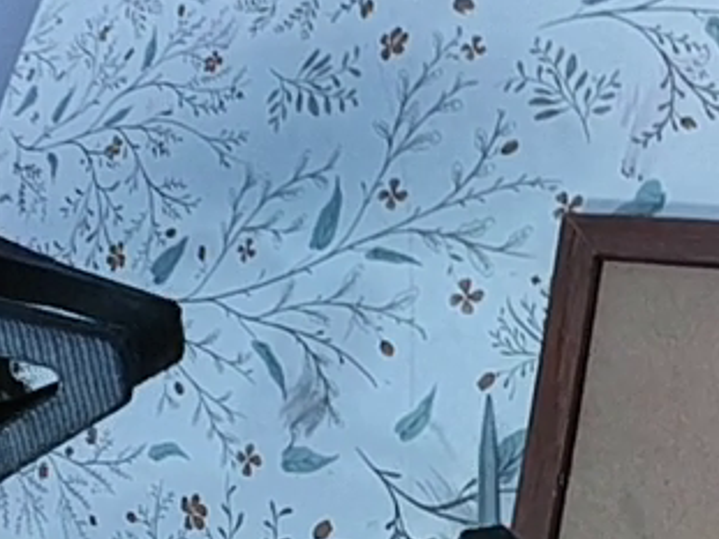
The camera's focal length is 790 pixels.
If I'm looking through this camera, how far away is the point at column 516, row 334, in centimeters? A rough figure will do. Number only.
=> 30
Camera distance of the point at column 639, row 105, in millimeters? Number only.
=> 293
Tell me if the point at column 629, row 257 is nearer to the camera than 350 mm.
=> Yes.
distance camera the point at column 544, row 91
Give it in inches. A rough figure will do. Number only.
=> 13
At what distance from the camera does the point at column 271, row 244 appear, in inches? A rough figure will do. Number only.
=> 15
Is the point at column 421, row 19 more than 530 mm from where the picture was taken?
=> No.
